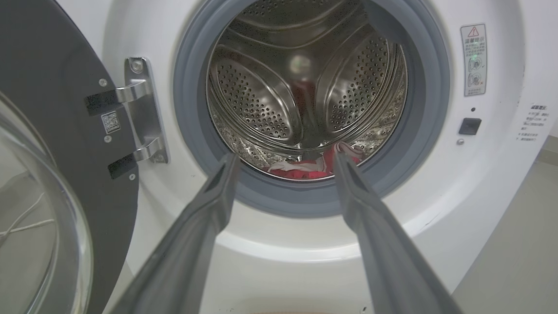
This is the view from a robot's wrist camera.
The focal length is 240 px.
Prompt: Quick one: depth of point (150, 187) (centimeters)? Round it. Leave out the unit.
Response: 36

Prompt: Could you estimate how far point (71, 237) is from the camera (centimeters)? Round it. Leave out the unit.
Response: 19

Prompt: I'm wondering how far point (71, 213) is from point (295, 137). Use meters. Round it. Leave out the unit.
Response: 0.62

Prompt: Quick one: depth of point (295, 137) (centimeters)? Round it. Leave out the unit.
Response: 74

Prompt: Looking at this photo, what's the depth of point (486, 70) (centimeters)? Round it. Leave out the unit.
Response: 26

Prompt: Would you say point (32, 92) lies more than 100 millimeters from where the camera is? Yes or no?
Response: yes

